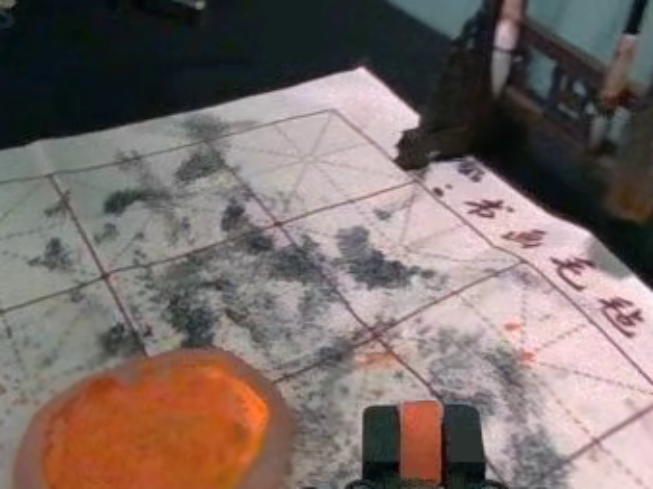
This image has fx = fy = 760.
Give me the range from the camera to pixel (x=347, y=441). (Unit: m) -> 0.323 m.
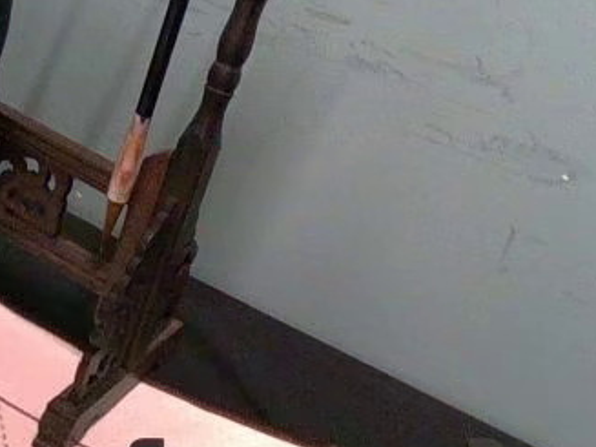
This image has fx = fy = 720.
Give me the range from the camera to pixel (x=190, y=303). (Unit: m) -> 0.423 m.
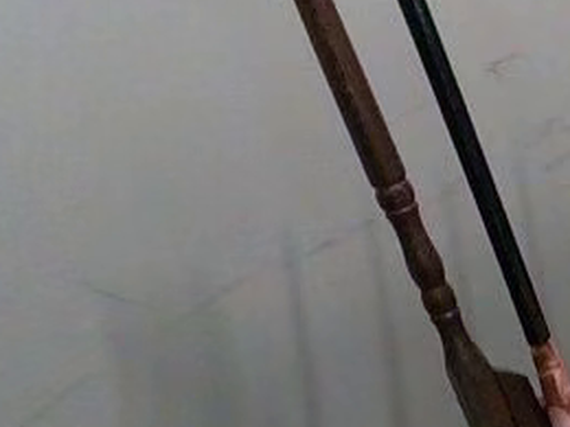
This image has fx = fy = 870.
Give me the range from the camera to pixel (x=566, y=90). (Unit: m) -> 0.408 m.
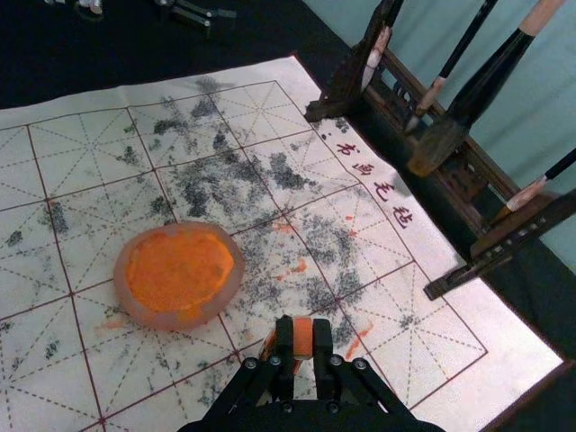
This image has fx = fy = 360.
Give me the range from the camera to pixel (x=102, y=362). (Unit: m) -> 0.258 m.
